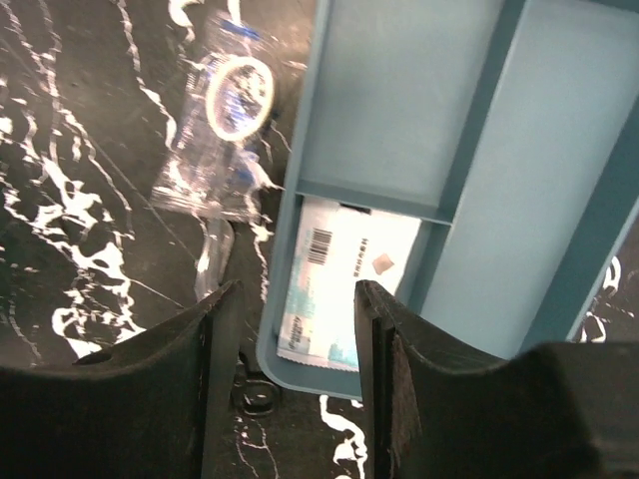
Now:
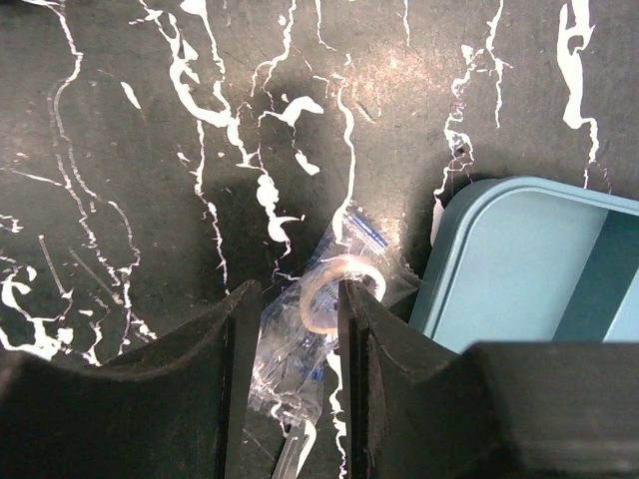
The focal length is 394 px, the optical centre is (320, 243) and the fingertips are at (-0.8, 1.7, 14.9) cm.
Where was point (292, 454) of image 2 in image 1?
[211, 254]
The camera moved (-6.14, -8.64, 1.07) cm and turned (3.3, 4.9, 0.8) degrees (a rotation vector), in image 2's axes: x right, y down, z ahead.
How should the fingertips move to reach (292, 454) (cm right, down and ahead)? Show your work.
In image 1: (211, 254)
Lens distortion: small
Without the rotation = (211, 254) rotated by (-3.3, -4.9, -0.8) degrees = (174, 279)
Shift in y = 279 - 454 = -175 px
Pixels from centre = 279 - 243 = 36 px
Depth = (focal length * move down - pixels from centre * move ahead) / shift = (394 * (-8.64) - 36 * 1.07) / (-175) = (-3404.16 - 38.52) / (-175) = -3442.68 / (-175) = 19.7 cm
Right of the camera: about -1.4 cm
Down from the camera: about 10.7 cm
From the fingertips = (right, down, depth) - fingertips = (-1.4, 10.7, 19.7) - (-0.8, 1.7, 14.9) = (-0.6, 9.0, 4.8) cm
Is that point where the fingertips would close? no
